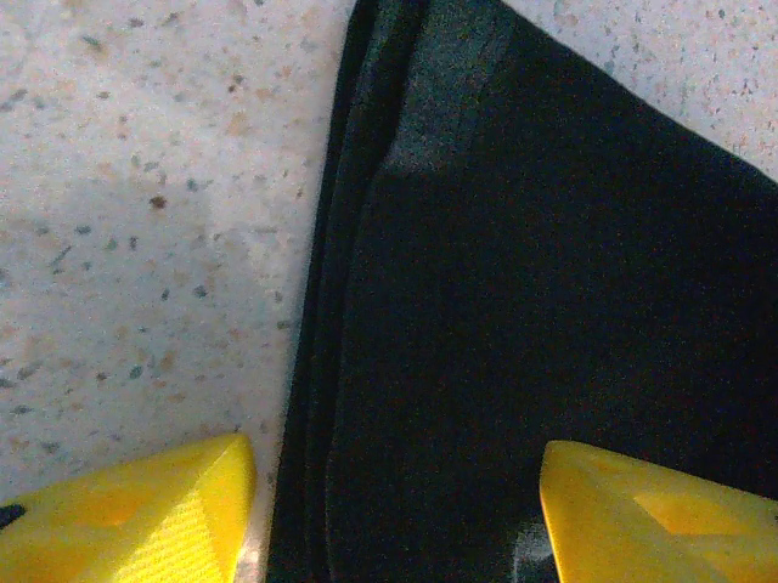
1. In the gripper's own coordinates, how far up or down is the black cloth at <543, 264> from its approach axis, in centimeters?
Up 2.5cm.
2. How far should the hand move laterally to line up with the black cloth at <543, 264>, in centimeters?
Right 3.7cm.
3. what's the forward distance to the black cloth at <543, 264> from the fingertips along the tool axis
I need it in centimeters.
4.2cm.
